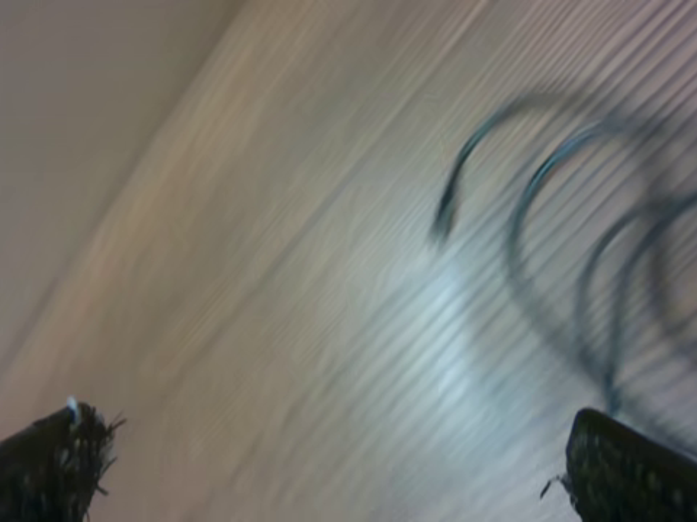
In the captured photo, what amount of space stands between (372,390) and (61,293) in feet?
1.095

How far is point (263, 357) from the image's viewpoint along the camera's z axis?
370 mm

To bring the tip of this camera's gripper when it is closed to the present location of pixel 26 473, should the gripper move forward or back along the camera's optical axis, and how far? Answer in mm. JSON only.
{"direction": "back", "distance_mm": 24}

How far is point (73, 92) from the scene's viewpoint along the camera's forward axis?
1.127 ft

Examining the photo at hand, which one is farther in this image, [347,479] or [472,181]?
[347,479]

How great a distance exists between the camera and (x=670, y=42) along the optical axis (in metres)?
0.270

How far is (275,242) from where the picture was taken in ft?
1.208

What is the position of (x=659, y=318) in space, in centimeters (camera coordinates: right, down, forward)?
(17.8, 3.3, 26.9)

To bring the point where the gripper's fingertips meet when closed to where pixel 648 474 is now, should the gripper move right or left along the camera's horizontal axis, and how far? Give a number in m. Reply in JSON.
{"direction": "right", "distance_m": 0.048}

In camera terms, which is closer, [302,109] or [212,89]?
[302,109]

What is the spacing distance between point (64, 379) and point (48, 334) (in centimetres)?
5.0

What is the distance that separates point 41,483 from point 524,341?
0.274 meters

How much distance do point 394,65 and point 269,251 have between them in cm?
16.6

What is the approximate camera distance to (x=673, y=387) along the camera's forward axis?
26.6 centimetres

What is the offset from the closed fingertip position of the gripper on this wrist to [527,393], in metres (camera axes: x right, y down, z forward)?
(0.114, 0.049, 0.200)

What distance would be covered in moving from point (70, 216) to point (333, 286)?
0.857 ft

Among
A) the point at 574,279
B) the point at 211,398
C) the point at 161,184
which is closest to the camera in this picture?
the point at 574,279

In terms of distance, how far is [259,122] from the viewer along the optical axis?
14.80 inches

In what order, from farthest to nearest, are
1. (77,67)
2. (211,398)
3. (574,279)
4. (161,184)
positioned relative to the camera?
(161,184) → (211,398) → (77,67) → (574,279)

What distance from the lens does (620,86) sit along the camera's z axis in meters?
0.279

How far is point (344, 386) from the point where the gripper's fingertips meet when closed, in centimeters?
25.4

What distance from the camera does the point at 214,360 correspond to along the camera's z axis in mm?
388

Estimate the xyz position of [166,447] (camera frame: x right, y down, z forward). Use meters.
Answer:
(-0.158, 0.162, 0.406)

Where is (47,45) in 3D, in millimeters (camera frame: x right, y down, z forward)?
(-202, -144, 309)

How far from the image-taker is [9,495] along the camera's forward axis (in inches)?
2.66

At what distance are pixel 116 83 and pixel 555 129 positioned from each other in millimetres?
322

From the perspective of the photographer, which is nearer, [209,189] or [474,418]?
[474,418]
